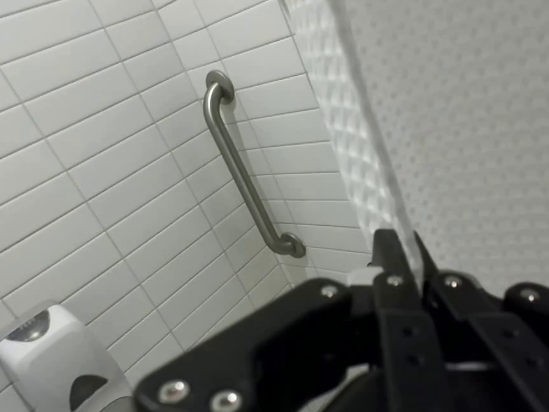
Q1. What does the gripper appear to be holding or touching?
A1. Unclear; something pale is partly hidden behind its fingers.

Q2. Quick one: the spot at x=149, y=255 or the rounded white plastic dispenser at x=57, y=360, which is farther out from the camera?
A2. spot at x=149, y=255

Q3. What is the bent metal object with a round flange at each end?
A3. It is a grab bar fixed to the wall.

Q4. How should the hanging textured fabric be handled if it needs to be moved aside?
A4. Pinch its edge gently and slide it sideways without yanking it downward.

